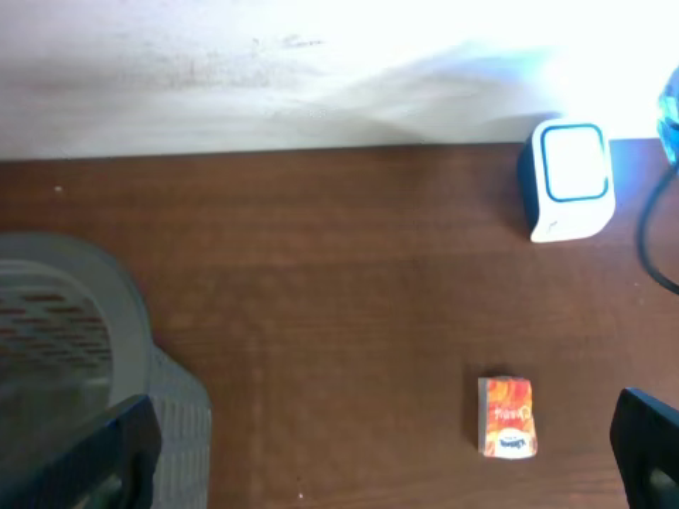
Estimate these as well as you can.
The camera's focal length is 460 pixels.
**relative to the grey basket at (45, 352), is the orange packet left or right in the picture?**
right

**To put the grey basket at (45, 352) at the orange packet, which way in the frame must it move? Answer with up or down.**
down

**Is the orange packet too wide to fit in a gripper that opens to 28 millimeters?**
Yep.

